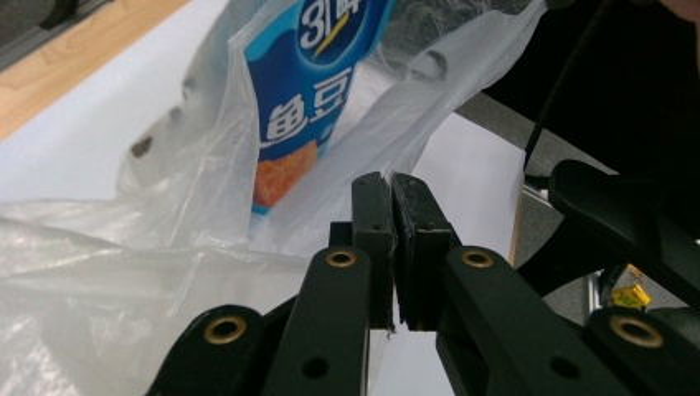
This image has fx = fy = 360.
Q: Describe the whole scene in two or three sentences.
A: A black gripper reaches in from the bottom of the view over a white surface. Beyond it, a blue snack packet with Chinese characters sits in a translucent plastic bag. On the right there are dark furniture parts and a grey floor with a small yellow item on it.
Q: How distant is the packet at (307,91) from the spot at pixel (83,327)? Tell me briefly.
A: The estimated distance from the packet at (307,91) to the spot at pixel (83,327) is 24.9 cm.
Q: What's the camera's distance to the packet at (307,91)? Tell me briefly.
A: Looking through the camera, the packet at (307,91) is about 24.0 cm away.
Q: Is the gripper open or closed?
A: Closed, or very nearly so
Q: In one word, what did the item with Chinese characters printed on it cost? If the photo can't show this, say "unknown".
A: Unknown
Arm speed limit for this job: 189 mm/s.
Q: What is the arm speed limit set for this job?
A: The arm speed limit is 189 mm/s.
